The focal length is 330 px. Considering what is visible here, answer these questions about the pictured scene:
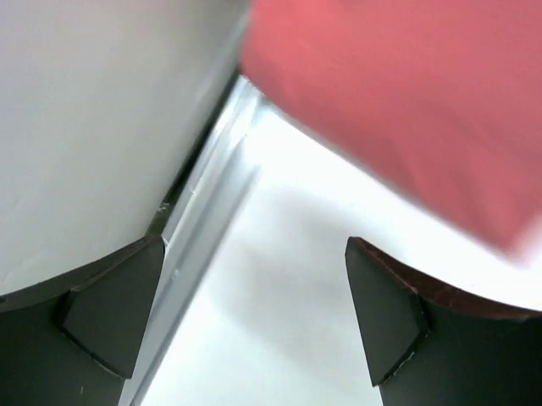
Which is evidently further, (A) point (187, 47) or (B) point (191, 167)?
(B) point (191, 167)

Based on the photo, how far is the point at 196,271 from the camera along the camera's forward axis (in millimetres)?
338

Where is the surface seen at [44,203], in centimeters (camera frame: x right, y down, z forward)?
(-17.0, -0.2, 25.5)

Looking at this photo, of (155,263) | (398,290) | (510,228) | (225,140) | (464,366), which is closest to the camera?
(464,366)

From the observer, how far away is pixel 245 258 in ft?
1.02

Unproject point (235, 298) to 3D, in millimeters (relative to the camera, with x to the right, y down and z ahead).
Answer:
(-27, 88, 317)

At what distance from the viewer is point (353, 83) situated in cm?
23.1

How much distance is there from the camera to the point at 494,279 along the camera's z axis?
9.43 inches

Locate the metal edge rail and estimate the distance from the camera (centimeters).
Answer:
[212,186], 33.0 centimeters

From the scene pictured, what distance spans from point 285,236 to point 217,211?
0.08 m

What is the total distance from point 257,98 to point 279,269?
0.16 meters

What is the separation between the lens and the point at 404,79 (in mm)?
219

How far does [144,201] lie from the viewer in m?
0.36

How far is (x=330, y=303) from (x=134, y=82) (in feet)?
0.79

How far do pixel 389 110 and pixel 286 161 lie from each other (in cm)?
9.9

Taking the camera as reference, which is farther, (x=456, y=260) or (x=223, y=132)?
(x=223, y=132)

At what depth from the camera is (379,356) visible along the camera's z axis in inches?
4.14

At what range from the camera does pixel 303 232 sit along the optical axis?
29.1 centimetres
